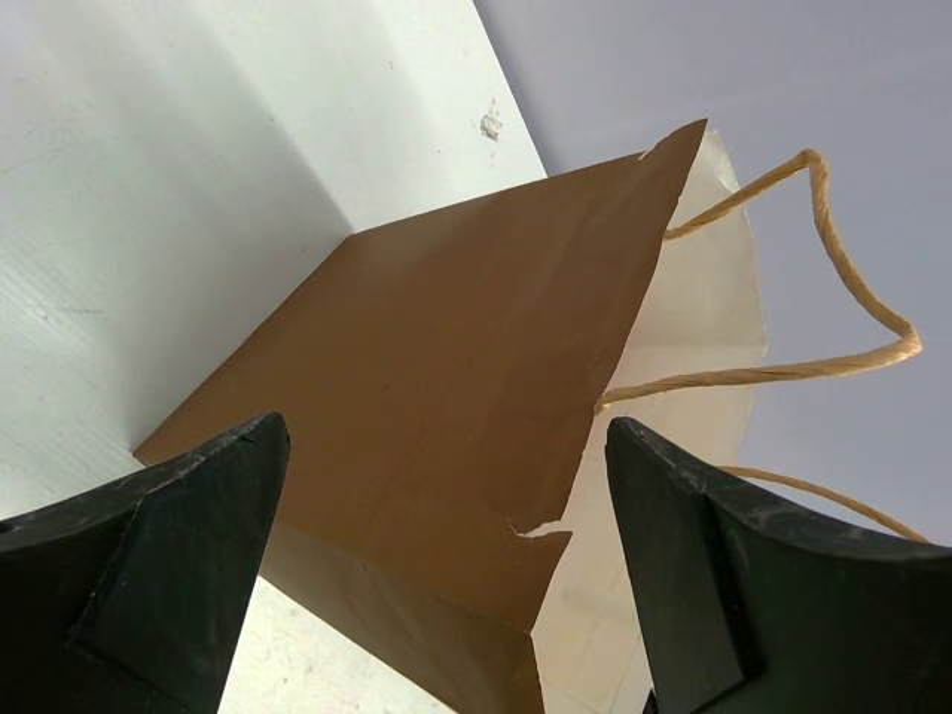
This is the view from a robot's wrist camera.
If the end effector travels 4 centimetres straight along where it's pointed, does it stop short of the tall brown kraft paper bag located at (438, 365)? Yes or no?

Yes

